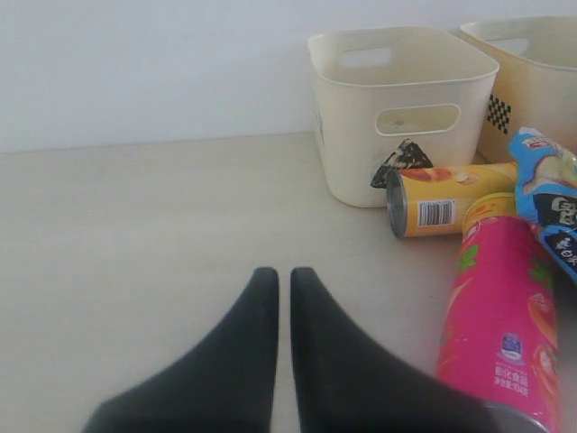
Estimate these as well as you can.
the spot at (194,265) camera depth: 43.5 centimeters
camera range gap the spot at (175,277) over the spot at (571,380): 11.3 centimeters
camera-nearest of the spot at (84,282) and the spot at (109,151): the spot at (84,282)
